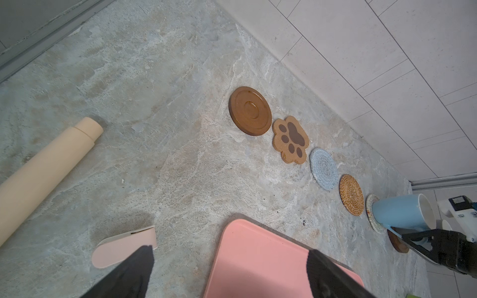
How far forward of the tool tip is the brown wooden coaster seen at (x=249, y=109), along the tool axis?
31.3 centimeters
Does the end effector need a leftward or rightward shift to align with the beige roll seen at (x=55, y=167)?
left
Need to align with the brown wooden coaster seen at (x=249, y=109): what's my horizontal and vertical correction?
3.7 centimeters to the right, 0.6 centimeters up
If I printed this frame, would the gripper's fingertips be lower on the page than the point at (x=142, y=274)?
no
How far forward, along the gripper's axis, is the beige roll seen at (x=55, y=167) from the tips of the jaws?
9.6 centimeters
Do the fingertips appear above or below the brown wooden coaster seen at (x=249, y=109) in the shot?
below
